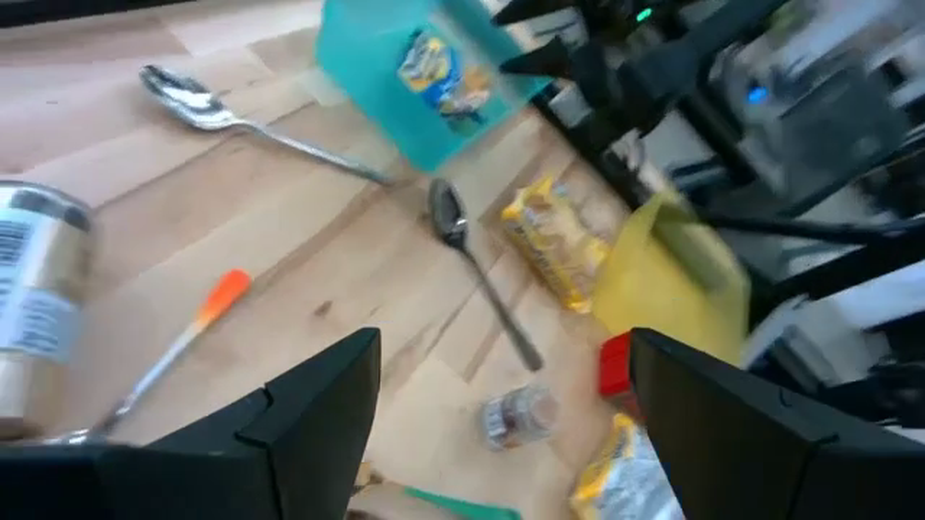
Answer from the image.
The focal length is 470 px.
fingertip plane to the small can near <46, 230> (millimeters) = 113
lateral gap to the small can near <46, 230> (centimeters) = left 21
